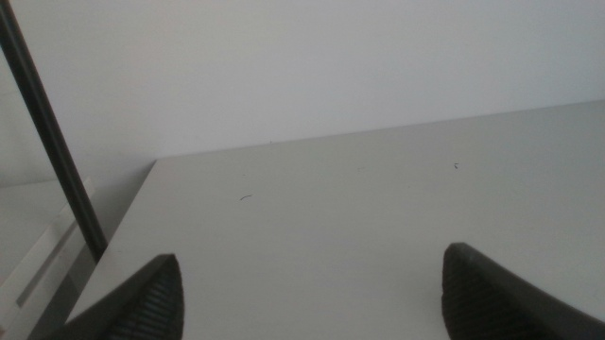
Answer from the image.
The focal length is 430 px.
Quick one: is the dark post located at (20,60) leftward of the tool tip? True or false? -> true
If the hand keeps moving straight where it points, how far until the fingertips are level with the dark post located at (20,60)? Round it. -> about 29 centimeters
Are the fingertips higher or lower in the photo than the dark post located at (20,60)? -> lower
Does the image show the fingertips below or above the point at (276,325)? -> above
